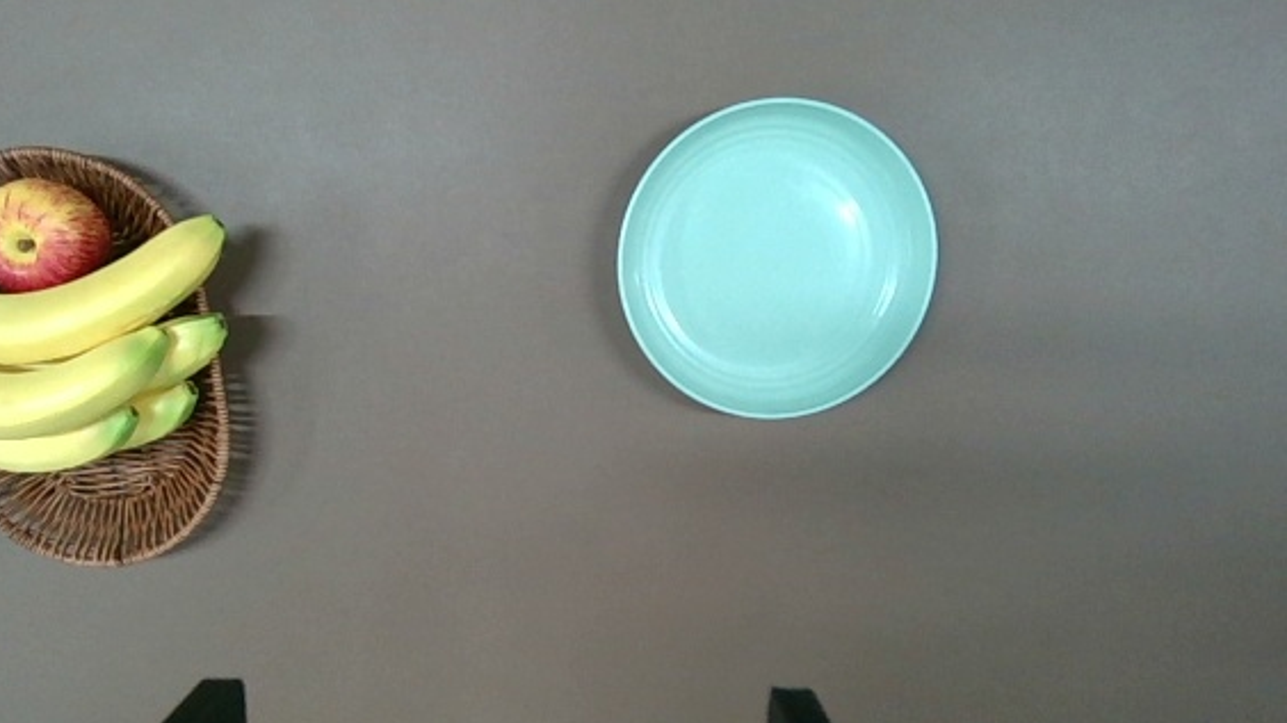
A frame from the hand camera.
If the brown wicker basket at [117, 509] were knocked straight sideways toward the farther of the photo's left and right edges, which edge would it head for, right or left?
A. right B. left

A. right

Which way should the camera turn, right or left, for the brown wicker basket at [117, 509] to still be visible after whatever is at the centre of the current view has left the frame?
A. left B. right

A. left

